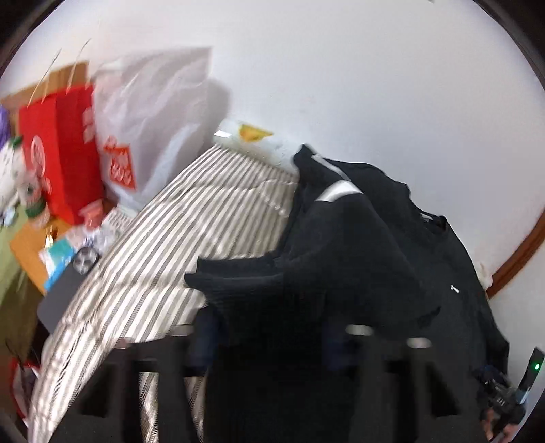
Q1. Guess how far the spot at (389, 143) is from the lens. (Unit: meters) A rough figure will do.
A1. 0.31 m.

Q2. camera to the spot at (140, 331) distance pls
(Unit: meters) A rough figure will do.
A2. 0.12 m.

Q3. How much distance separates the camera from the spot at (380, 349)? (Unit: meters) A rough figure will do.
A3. 0.06 m.

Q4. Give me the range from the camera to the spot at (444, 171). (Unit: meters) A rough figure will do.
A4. 0.31 m.

